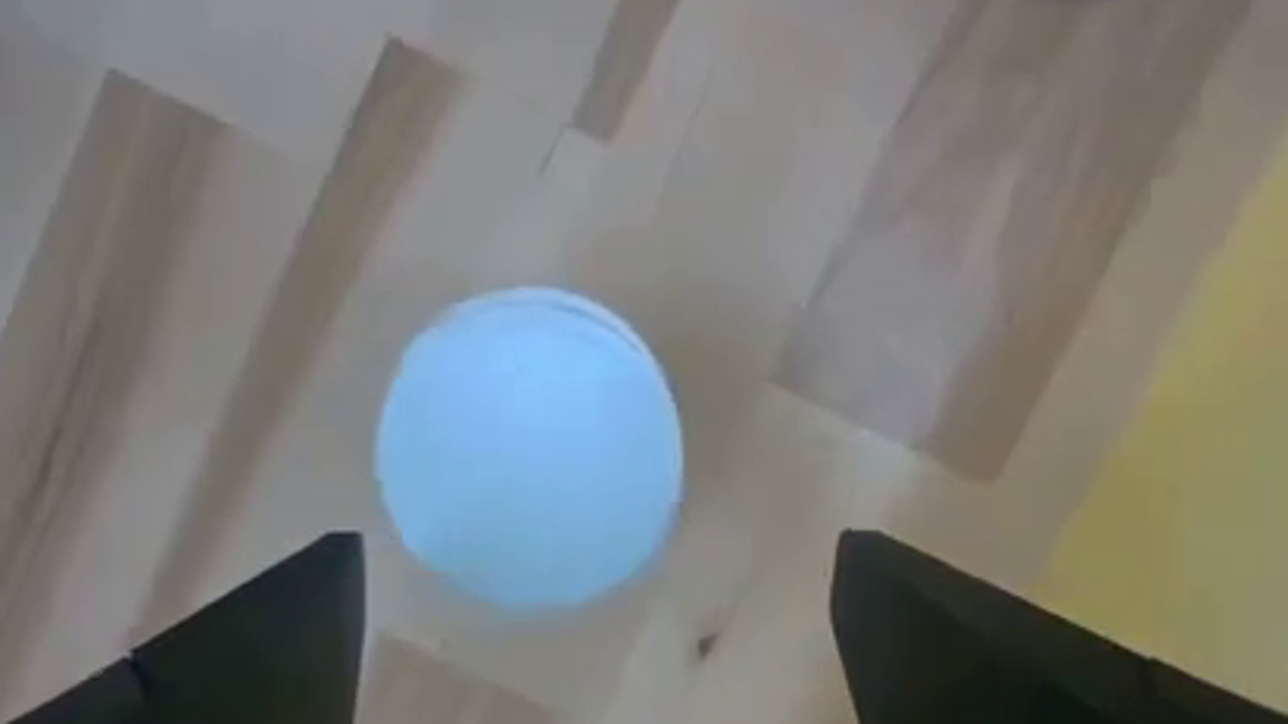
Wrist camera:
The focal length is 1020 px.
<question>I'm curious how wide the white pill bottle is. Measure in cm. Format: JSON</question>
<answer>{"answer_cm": 3.6}</answer>
